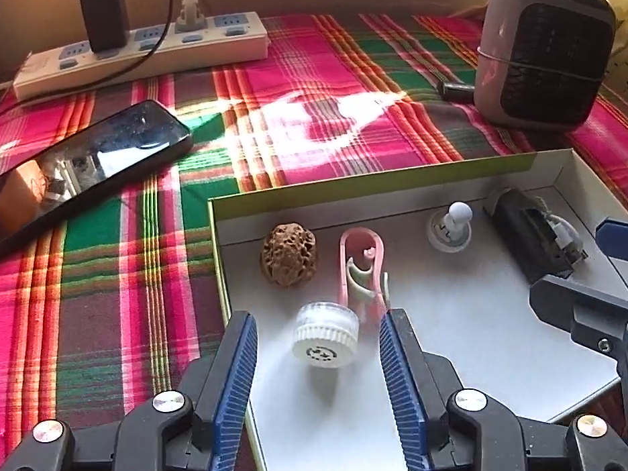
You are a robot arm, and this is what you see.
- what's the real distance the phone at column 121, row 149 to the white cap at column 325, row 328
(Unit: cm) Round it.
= 19
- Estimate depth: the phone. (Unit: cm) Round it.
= 26
